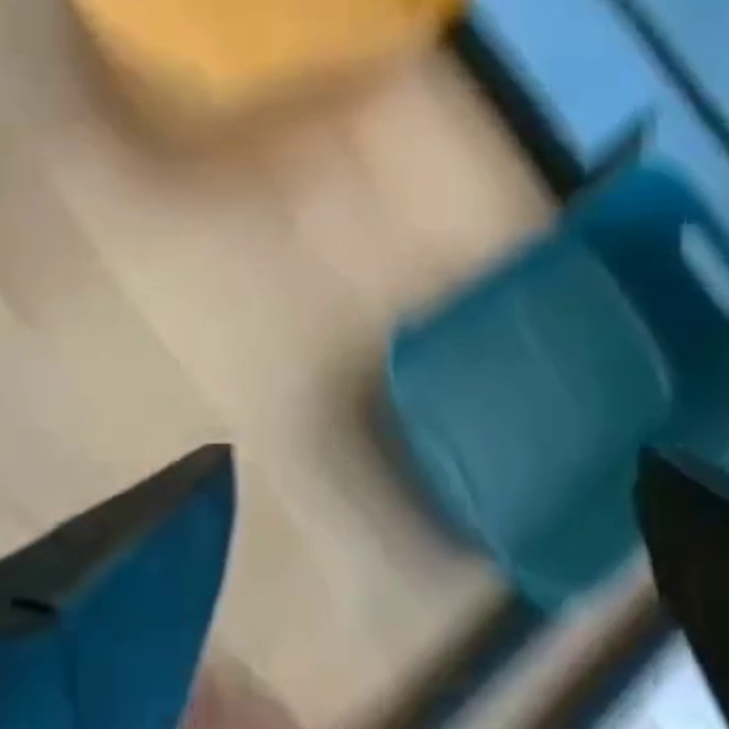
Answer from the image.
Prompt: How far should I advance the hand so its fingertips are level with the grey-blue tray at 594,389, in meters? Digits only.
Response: 0.270

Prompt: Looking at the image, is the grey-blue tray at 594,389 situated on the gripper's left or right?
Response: right

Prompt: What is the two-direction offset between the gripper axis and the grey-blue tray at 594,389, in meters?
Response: 0.112 right, then 0.098 down

